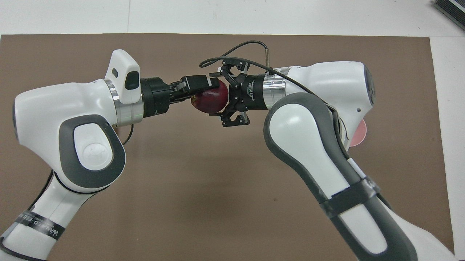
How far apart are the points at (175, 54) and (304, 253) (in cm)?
83.5
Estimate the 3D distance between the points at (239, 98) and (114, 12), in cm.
71.4
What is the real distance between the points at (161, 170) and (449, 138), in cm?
102.3
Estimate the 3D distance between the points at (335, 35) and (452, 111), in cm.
50.0
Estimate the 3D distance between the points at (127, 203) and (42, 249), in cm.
45.6
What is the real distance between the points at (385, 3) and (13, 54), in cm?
142.2
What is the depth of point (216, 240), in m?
0.83
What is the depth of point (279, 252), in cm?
82.4
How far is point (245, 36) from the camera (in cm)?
93.3
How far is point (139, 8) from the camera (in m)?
0.94
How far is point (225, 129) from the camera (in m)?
0.88
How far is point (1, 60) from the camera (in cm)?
92.4
